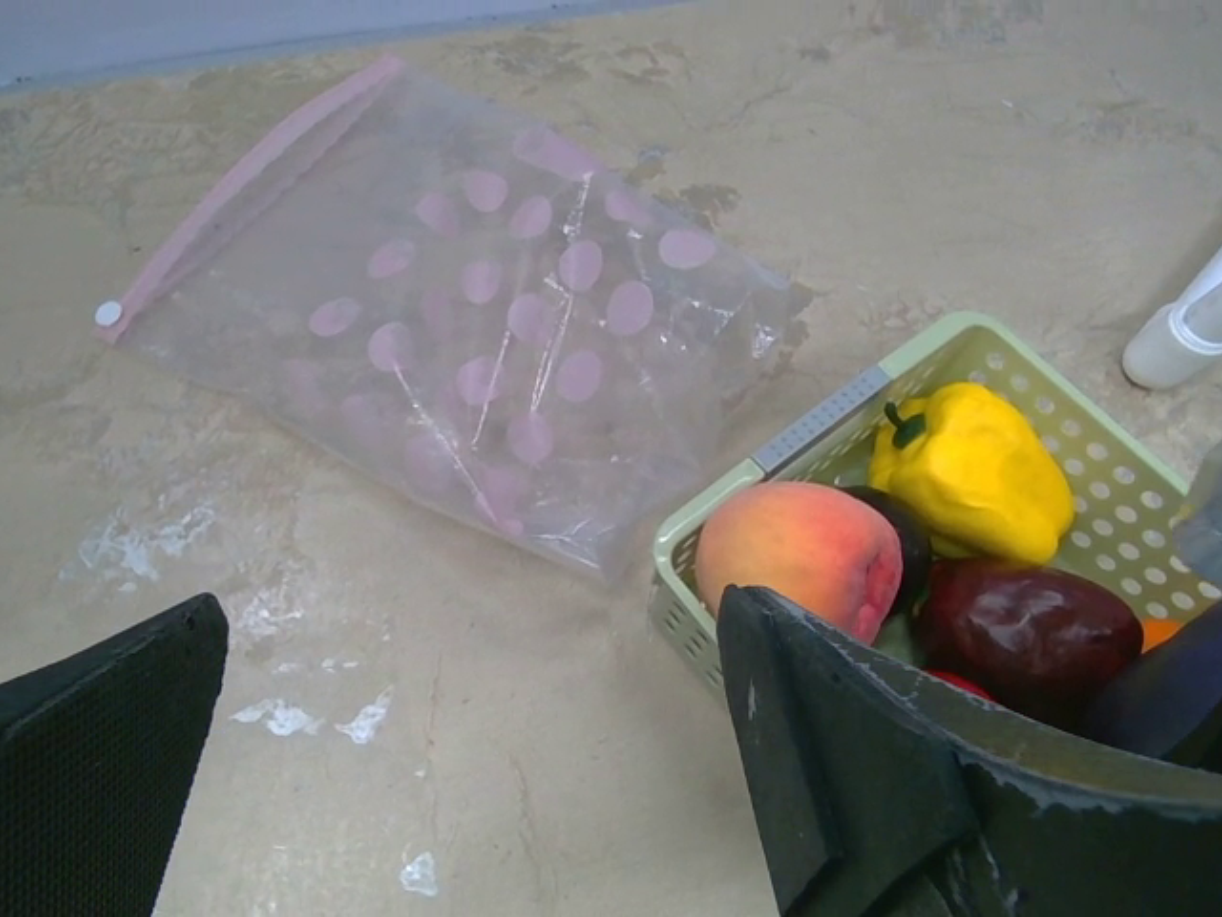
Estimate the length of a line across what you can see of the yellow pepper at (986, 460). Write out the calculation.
Actual size ≈ 6.6 cm
Endpoints: (932, 527), (1023, 416)
Size in the image = sqrt((1023 - 932)^2 + (527 - 416)^2) = 144 px
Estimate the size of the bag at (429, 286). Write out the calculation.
Actual size ≈ 32.7 cm
Endpoints: (222, 179), (719, 437)
Size in the image = sqrt((719 - 222)^2 + (437 - 179)^2) = 560 px
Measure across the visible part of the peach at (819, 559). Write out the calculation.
Actual size ≈ 7.8 cm
Endpoints: (700, 538), (899, 573)
Size in the image = sqrt((899 - 700)^2 + (573 - 538)^2) = 202 px
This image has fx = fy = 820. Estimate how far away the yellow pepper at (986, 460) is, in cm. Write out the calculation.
Depth = focal length * actual size / size in the image = 820 * 6.6 / 144 = 37.6 cm
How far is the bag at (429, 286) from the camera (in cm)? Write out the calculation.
Depth = focal length * actual size / size in the image = 820 * 32.7 / 560 = 47.9 cm
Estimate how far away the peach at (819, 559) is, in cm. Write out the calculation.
Depth = focal length * actual size / size in the image = 820 * 7.8 / 202 = 31.7 cm
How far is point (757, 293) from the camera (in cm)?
37.1
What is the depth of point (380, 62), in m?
0.531
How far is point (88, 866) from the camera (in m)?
0.091
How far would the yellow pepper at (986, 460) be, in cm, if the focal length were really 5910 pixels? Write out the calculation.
Depth = focal length * actual size / size in the image = 5910 * 6.6 / 144 = 270.9 cm
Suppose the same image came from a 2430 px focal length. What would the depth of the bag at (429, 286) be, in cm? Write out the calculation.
Depth = focal length * actual size / size in the image = 2430 * 32.7 / 560 = 141.9 cm
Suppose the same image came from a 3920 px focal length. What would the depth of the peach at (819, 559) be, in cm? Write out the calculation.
Depth = focal length * actual size / size in the image = 3920 * 7.8 / 202 = 151.4 cm
